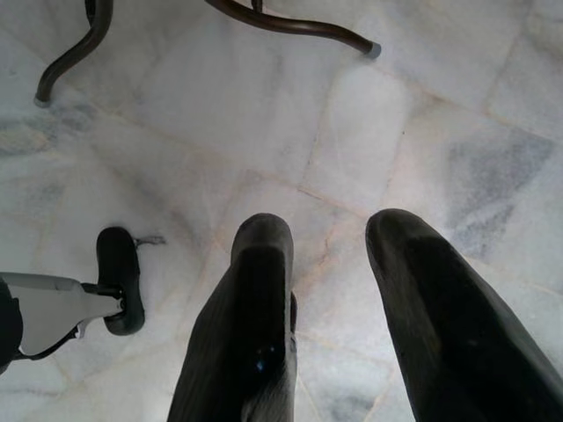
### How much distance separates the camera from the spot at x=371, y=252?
Approximately 3.9 in

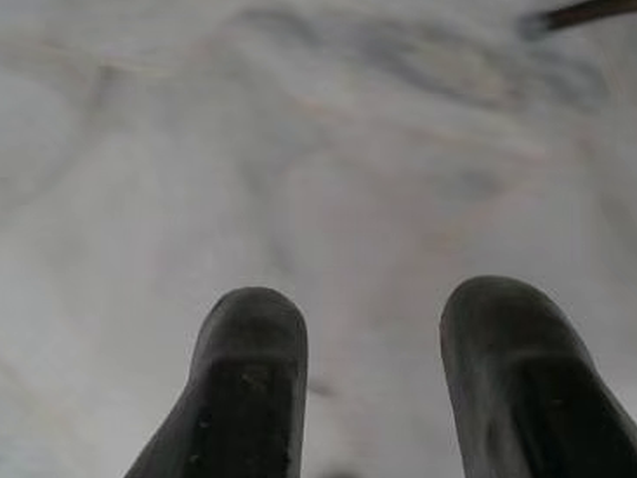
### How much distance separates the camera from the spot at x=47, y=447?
Approximately 24.9 in

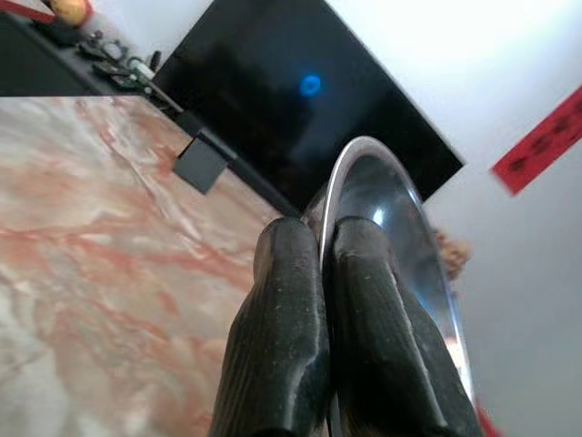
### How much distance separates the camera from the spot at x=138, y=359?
Approximately 9.2 in

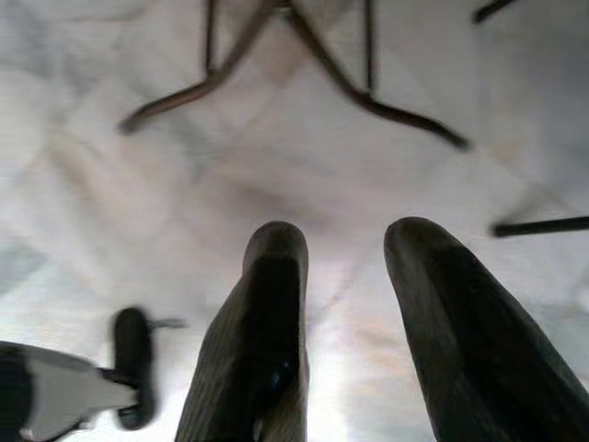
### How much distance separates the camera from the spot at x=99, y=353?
Approximately 25.1 in

